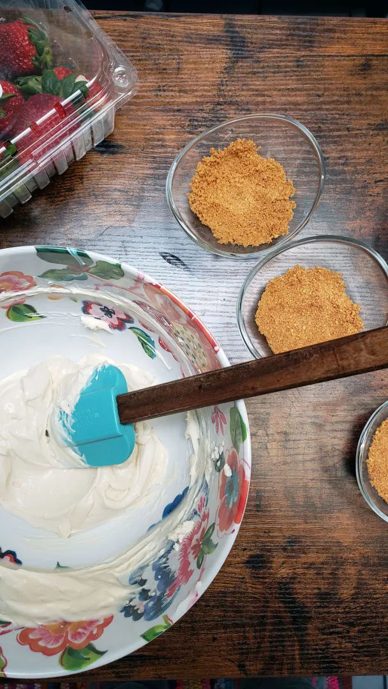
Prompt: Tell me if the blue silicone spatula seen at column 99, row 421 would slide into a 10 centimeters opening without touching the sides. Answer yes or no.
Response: yes

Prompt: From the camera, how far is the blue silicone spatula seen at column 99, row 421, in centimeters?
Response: around 41.1 centimeters

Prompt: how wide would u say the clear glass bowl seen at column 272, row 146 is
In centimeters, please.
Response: around 10.0 centimeters

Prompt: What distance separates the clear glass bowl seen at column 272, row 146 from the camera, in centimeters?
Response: around 46.9 centimeters

